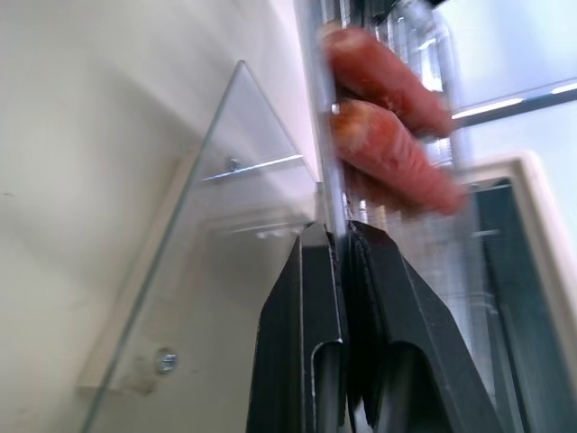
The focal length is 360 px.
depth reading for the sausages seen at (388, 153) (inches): 3.9
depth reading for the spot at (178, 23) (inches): 9.5
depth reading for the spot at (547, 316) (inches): 7.0
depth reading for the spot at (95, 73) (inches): 6.7
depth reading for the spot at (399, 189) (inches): 4.4
